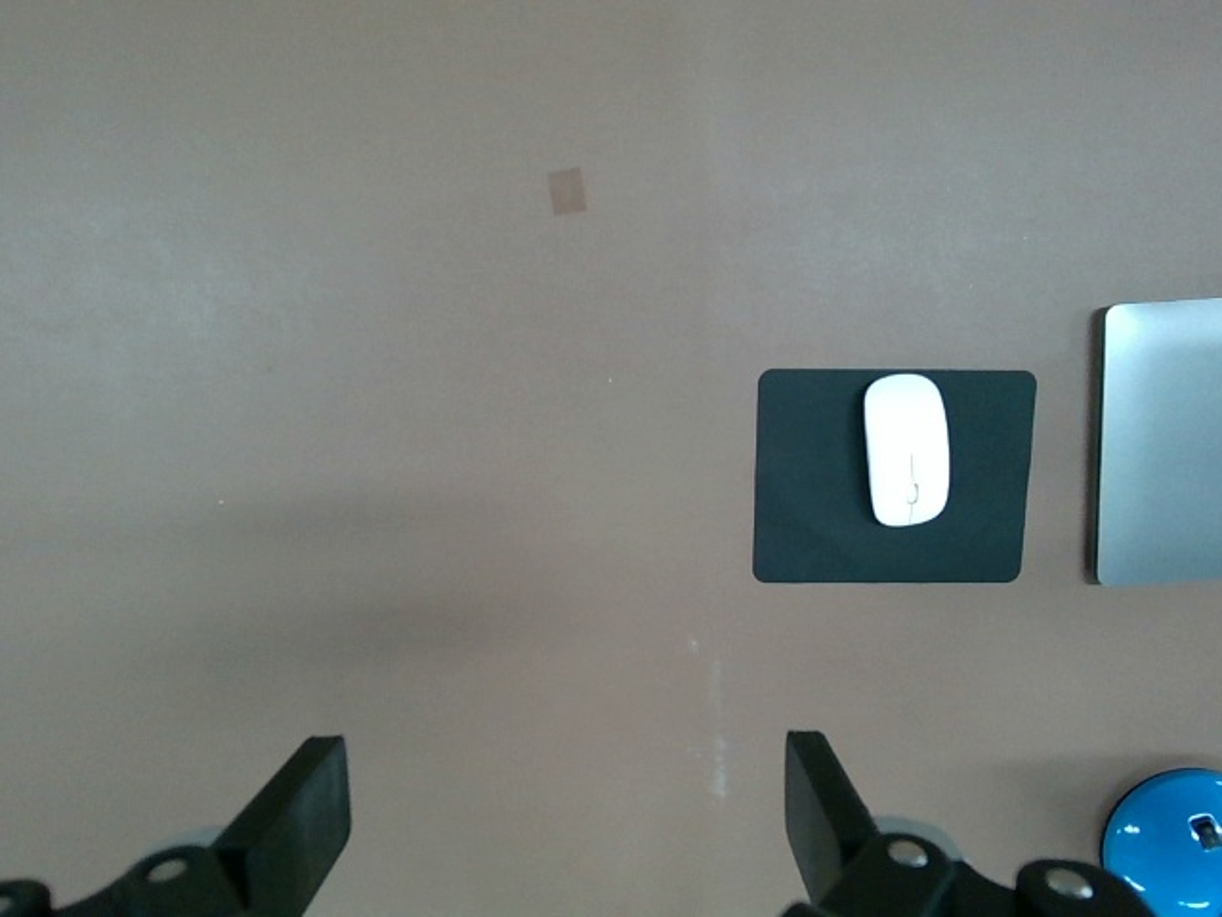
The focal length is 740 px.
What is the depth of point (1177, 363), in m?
0.536
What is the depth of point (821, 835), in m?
0.121
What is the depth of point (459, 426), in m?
0.546
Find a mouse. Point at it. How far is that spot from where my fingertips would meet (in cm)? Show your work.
Where the fingertips would meet: pixel (570, 746), depth ≈ 16.4 cm
Mouse: pixel (905, 411), depth ≈ 53.2 cm
Forward = object depth - fingertip depth = 53.2 - 16.4 = 36.8 cm
Right of the fingertips ≈ 21.9 cm
Down from the fingertips ≈ -10.2 cm
Total distance = √(forward² + right² + down²) = √(36.8² + 21.9² + (-10.2)²) = 44.0 cm
